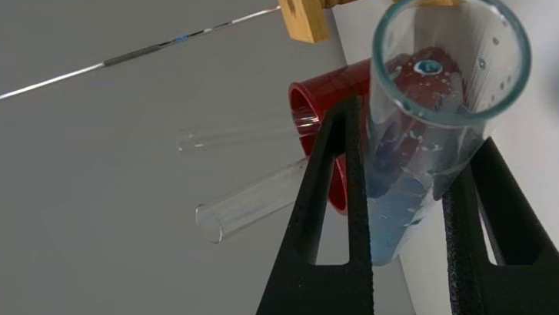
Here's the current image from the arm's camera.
(1) Relative to point <272, 180>, how far back does point <42, 176> sit?
Solution: About 20.4 centimeters further away.
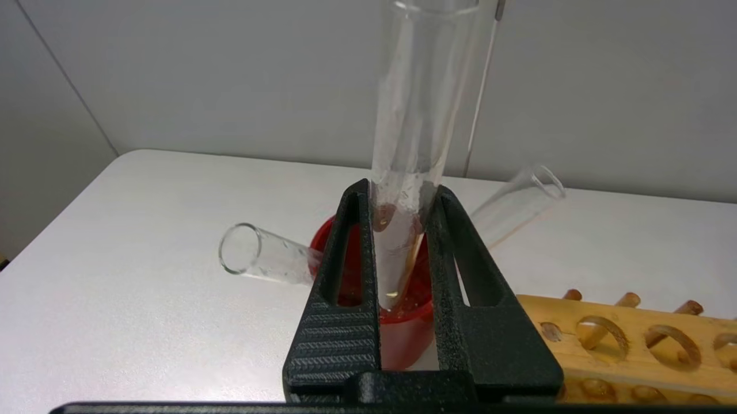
(2) Relative to the dark red cup located at <397, 338>, how far back does point <162, 117> sit?
Solution: About 20.7 centimeters further away.
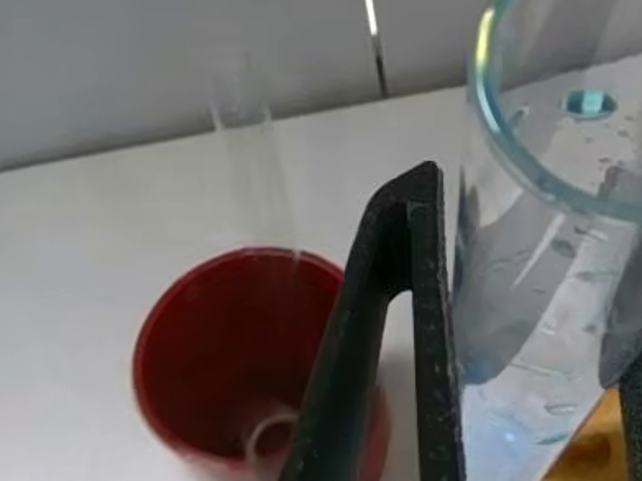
(3) Relative to point <296, 296>, how far back does point <188, 137> sit?
Solution: About 15.3 centimeters further away.
